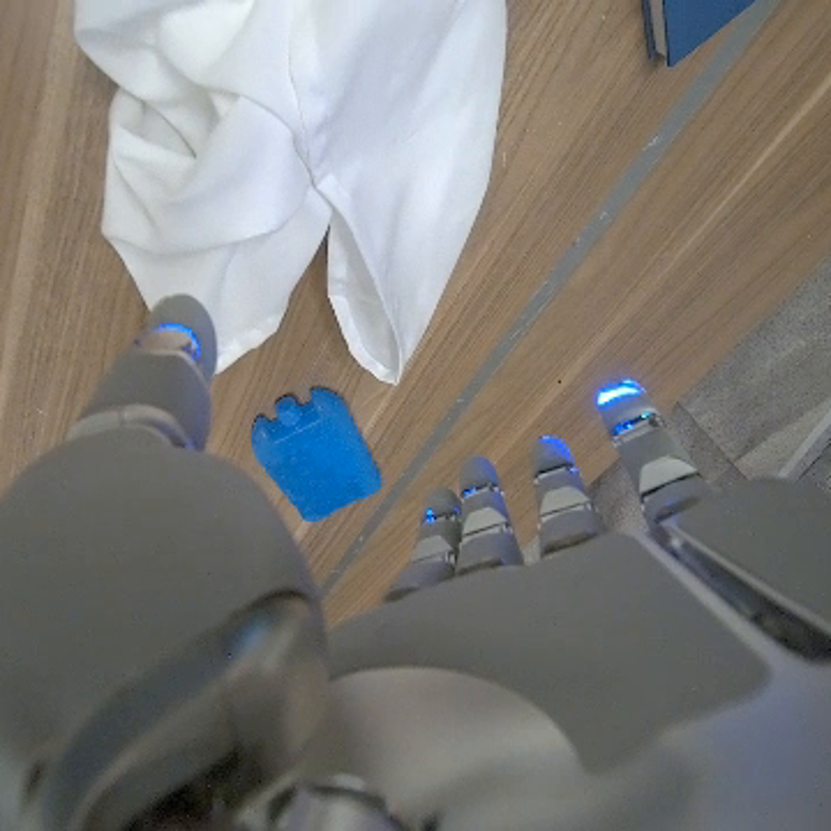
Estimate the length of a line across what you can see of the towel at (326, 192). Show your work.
Physical size ≈ 22.3 cm
Edges: (105, 192), (483, 192)
Size in pixels = 483 - 105 = 378 px
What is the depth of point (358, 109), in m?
0.24
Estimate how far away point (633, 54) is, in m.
0.32
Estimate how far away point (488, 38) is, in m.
0.26
